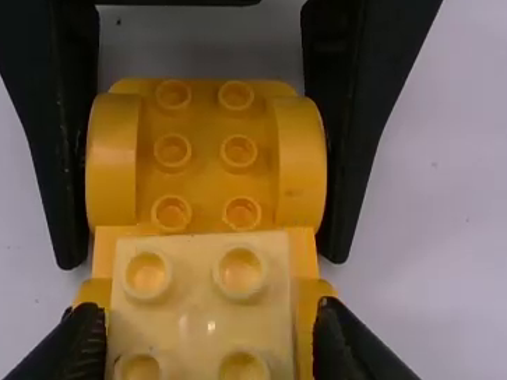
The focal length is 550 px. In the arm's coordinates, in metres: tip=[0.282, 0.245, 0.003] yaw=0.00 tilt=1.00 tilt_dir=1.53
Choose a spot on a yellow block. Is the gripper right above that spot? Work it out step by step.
Yellow block: at (201, 363)
Spot straight below the gripper: (209, 330)
Offset right in the picture ≈ -0.002 m
Offset up in the picture ≈ -0.006 m
Picture right, in the arm's axes = (cos(yaw), sin(yaw)) = (cos(0.00), sin(0.00)) = (1.000, 0.000)
Picture up, in the arm's axes = (-sin(yaw), cos(yaw)) = (0.000, 1.000)
Move = offset right * picture right + offset up * picture up = -0.002 * (1.000, 0.000) + (-0.006) * (0.000, 1.000) = (-0.002, -0.006) m
Goal = tip + move = (0.282, 0.245) + (-0.002, -0.006) = (0.280, 0.239) m
Length of the move = sqrt((-0.002)^2 + (-0.006)^2) = 0.006 m
Lined up (within 0.02 m)? 0.006 < 0.02, so yes
